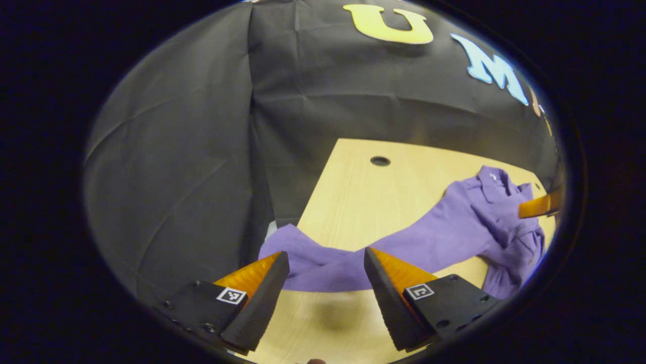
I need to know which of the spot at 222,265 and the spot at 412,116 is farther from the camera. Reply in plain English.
The spot at 222,265 is farther.
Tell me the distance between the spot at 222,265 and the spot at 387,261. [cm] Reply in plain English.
Just about 78.9 cm.
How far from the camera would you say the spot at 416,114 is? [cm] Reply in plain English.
The depth is 45.9 cm.
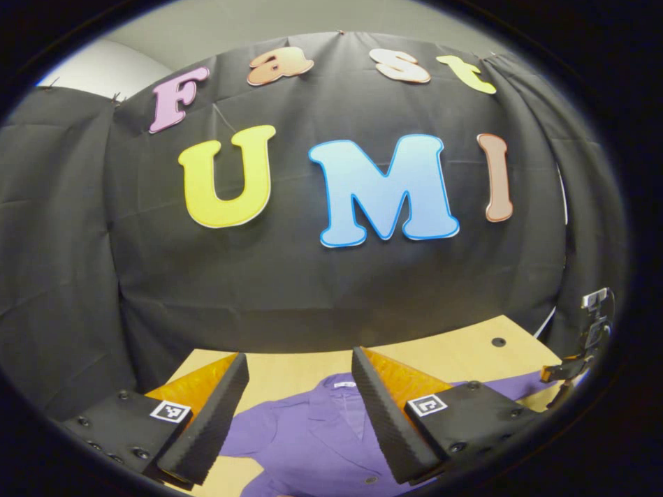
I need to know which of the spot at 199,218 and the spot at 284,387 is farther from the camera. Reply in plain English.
The spot at 199,218 is farther.
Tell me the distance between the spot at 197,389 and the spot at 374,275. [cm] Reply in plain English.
Just about 62.5 cm.
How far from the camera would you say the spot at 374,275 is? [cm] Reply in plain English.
The depth is 66.8 cm.
